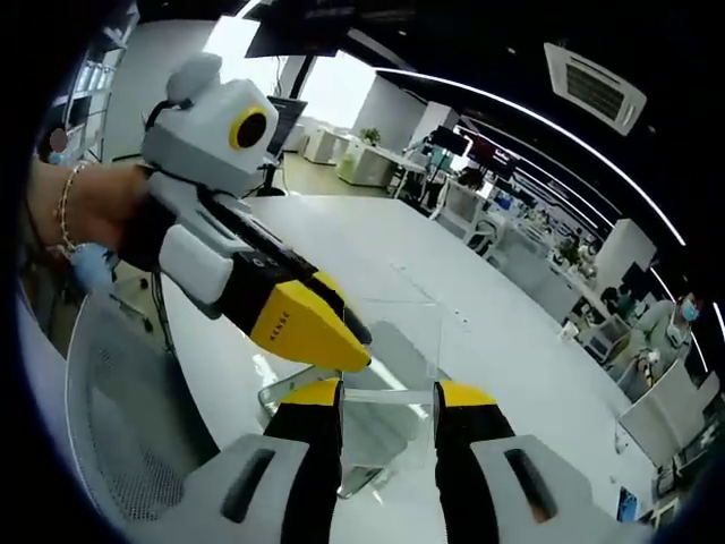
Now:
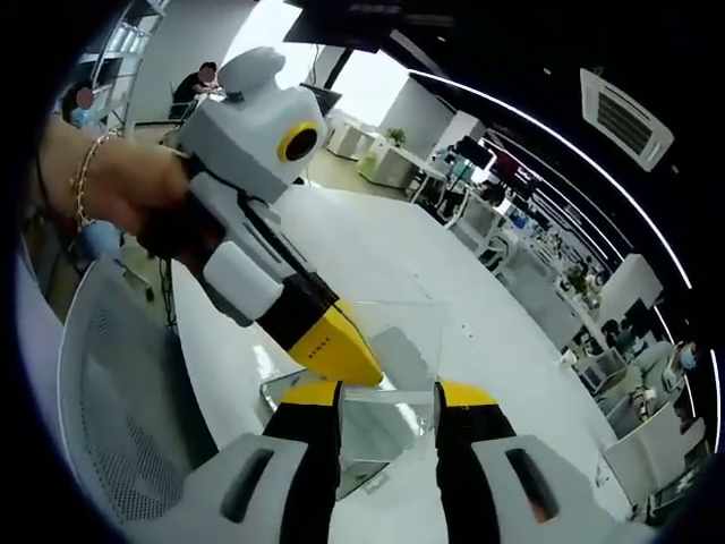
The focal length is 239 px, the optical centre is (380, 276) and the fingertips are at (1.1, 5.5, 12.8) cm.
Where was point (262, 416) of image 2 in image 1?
[263, 421]
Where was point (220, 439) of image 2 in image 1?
[222, 443]
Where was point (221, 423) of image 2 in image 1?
[222, 428]
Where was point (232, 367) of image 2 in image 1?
[228, 374]
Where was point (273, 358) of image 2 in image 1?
[271, 366]
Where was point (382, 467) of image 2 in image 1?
[387, 461]
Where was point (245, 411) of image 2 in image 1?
[247, 419]
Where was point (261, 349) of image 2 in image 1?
[260, 359]
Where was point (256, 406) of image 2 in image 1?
[258, 414]
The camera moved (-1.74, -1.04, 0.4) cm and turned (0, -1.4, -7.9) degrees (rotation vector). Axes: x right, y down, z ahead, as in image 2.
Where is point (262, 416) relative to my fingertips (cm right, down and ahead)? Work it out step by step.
In image 1: (263, 421)
Lens distortion: too large to triangulate
Depth ≈ 24.0 cm
Right of the camera ≈ -15.2 cm
Down from the camera ≈ 18.0 cm
From the fingertips = (right, down, depth) - fingertips = (-15.2, 18.0, 24.0) - (1.1, 5.5, 12.8) = (-16.3, 12.5, 11.2) cm
Between the fingers? no
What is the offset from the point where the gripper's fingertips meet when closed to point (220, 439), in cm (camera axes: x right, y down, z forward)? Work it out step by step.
In image 1: (222, 443)
Lens distortion: too large to triangulate
Depth ≈ 18.5 cm
Right of the camera ≈ -19.1 cm
Down from the camera ≈ 19.4 cm
From the fingertips = (right, down, depth) - fingertips = (-19.1, 19.4, 18.5) - (1.1, 5.5, 12.8) = (-20.2, 13.9, 5.7) cm
Between the fingers? no
